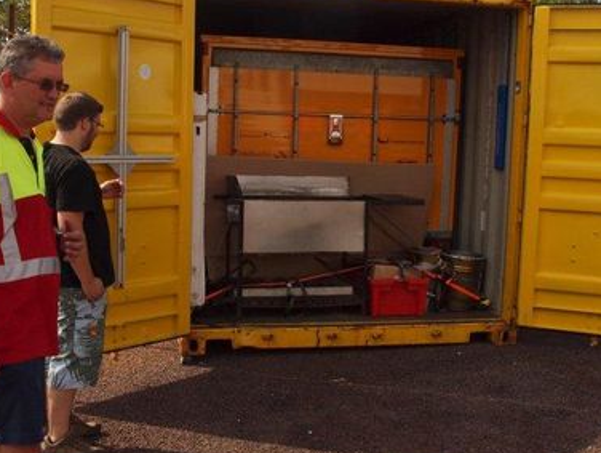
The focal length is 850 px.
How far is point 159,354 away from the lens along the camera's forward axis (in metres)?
6.80

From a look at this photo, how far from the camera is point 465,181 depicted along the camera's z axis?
326 inches

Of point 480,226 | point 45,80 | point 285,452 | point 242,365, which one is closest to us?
point 45,80

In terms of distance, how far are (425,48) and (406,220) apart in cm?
168

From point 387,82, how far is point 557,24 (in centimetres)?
221

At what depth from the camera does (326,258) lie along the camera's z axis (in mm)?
8066

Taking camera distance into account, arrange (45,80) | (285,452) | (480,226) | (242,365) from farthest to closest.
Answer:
(480,226) → (242,365) → (285,452) → (45,80)

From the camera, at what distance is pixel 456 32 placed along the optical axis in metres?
8.52

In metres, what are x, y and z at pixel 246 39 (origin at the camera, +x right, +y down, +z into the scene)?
(-0.50, -1.76, 7.98)

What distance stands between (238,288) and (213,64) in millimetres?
2323

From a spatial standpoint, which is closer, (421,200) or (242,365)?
(242,365)

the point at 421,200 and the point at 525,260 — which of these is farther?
the point at 421,200

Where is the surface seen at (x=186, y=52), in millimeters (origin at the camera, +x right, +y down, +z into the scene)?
(-795, -1216, 5938)

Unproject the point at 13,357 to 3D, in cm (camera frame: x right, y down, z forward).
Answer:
(-95, 43, 286)

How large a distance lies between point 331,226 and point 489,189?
148 cm

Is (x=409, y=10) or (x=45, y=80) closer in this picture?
(x=45, y=80)

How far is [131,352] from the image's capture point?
6828 millimetres

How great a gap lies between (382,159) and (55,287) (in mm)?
5775

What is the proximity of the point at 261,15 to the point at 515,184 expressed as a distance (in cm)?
343

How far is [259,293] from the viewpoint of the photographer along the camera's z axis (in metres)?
7.40

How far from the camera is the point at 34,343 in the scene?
291 centimetres

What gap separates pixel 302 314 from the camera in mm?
7412

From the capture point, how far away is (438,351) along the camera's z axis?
6878 mm
